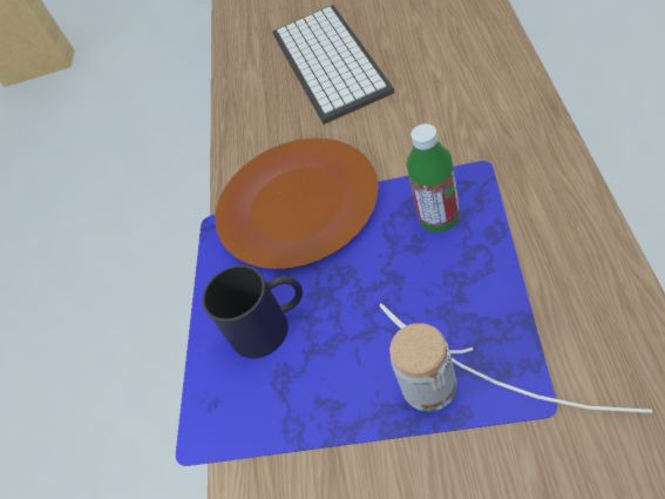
- Order the keyboard at column 332, row 65 and the bottle at column 433, row 181 by distance to the camera: which is closest? Answer in a sentence.
- That's the bottle.
- I want to know how far the plate at column 296, row 203 is from the camera. No need to be exact. Answer in a sentence.
- I'd estimate 0.98 m.
- Estimate the distance between the camera and the spot at column 280, row 229. No need to be exact. Answer in a sentence.
- It's roughly 0.96 m from the lens.
